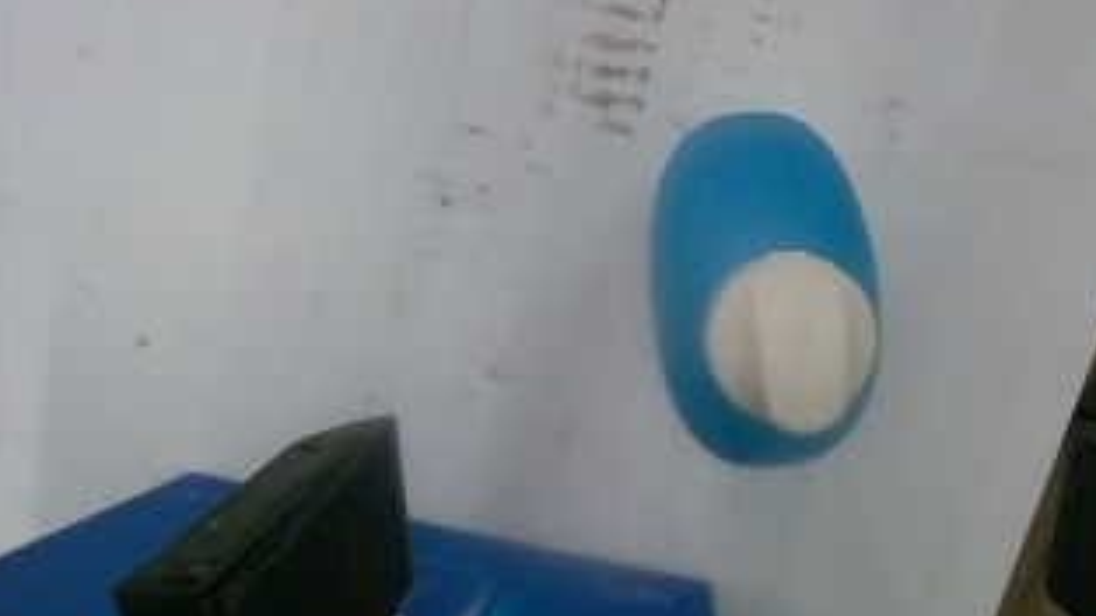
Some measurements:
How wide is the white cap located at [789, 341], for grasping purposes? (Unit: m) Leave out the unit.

0.033

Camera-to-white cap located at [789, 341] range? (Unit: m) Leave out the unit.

0.141

